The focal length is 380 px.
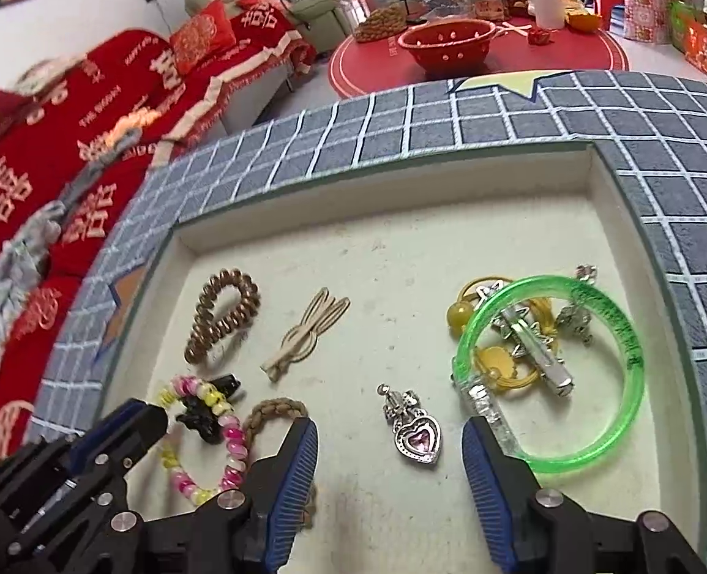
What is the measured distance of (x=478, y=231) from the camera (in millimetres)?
193

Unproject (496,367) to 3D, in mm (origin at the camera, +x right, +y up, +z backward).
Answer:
(56, -31, -139)

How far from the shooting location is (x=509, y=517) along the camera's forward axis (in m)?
0.066

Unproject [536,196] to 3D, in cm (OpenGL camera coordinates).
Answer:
(10.2, 5.4, -19.1)

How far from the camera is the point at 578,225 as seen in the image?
174 mm

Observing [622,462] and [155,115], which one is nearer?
[622,462]

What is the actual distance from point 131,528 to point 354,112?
14.35 inches

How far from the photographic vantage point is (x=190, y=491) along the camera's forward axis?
6.05 inches

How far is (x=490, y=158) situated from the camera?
0.186m

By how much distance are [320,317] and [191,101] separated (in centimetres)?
139.5

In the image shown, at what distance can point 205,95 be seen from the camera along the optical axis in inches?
48.94

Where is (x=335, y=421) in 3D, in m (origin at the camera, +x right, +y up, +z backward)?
(-0.008, -0.059, -0.158)

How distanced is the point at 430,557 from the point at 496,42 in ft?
2.872

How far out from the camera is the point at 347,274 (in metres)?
0.207

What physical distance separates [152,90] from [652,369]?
2156 mm

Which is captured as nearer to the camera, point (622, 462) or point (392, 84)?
point (622, 462)

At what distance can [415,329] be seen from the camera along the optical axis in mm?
171

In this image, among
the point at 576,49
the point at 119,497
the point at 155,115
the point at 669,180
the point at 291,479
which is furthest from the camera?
the point at 155,115

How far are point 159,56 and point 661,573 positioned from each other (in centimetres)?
242.3

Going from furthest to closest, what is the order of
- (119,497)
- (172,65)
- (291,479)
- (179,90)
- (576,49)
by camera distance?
(172,65), (179,90), (576,49), (119,497), (291,479)

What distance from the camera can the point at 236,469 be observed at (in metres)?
0.144

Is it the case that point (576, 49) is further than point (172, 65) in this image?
No

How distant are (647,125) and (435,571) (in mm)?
320
